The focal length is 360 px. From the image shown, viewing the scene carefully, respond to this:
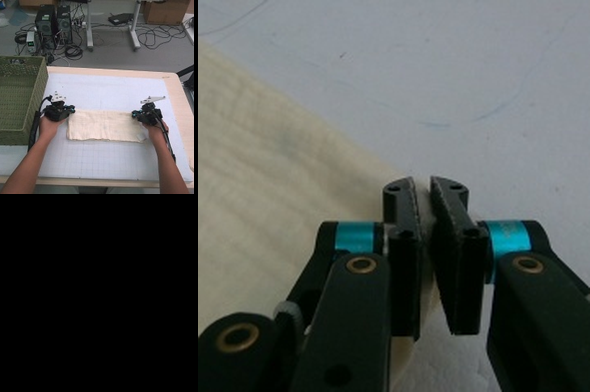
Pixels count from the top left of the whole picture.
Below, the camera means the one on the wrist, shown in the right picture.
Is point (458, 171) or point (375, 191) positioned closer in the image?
point (375, 191)

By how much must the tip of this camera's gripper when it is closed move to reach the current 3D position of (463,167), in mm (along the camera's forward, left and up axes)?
(23, -20, 17)

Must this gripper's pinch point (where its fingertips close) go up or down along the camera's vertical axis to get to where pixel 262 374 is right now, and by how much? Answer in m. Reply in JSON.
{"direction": "down", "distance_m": 0.019}

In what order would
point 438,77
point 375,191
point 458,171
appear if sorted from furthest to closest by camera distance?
point 438,77
point 458,171
point 375,191

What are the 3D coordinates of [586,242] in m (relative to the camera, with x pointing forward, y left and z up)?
(0.122, -0.065, -0.016)

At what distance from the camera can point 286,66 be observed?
16.1 cm

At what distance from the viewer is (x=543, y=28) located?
169 millimetres

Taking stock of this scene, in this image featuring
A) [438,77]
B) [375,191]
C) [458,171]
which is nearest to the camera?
[375,191]

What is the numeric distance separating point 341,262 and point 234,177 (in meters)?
0.073

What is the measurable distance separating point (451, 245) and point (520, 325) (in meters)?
0.024

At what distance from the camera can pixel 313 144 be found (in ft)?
0.392

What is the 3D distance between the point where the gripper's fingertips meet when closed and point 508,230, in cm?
3.6

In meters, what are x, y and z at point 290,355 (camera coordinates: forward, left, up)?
(0.061, 0.018, -0.028)

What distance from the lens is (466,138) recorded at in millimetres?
142

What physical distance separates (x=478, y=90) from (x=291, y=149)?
0.083 metres

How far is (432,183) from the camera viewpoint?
4.27 inches

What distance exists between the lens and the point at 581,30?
0.550ft

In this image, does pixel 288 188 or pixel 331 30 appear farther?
pixel 331 30

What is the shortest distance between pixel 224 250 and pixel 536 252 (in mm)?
98

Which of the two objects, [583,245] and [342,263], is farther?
[583,245]

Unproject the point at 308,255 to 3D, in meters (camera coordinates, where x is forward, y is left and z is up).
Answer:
(0.099, 0.024, -0.017)

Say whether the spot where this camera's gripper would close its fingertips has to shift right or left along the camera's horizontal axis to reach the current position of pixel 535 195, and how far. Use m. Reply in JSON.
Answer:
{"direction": "right", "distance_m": 0.045}

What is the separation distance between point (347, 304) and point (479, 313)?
3.5 cm

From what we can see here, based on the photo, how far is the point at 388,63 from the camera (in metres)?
0.160

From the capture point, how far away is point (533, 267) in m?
0.072

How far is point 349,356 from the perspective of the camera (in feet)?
0.162

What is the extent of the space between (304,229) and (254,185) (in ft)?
0.086
